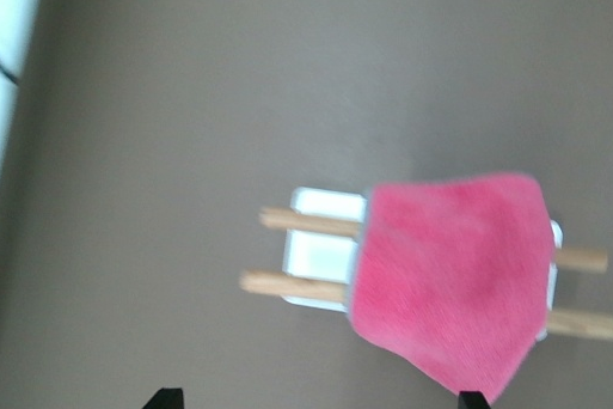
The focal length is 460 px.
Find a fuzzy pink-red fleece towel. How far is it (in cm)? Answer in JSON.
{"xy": [451, 284], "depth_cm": 28.1}
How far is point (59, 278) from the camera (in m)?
0.452
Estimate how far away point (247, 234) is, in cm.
43.7
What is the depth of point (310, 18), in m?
0.431
